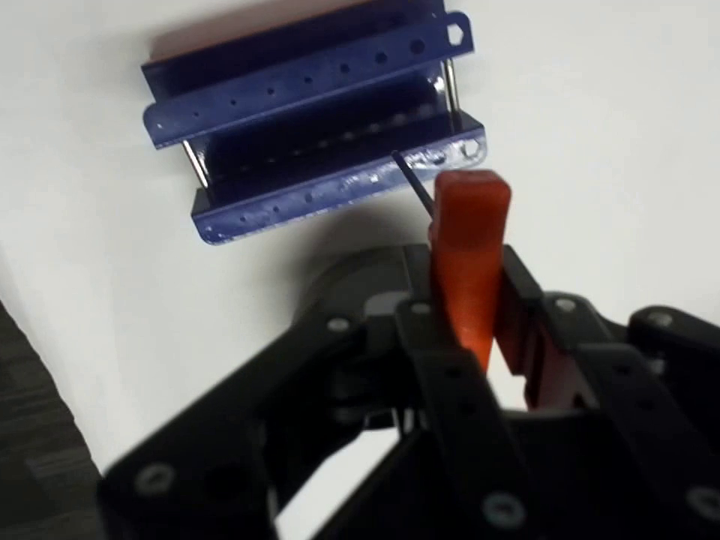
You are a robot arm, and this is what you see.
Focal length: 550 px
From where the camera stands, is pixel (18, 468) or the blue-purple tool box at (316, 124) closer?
The blue-purple tool box at (316, 124).
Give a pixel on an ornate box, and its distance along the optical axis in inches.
Not in view.
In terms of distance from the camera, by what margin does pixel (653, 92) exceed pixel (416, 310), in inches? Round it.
12 in.
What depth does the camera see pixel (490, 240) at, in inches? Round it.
6 in.
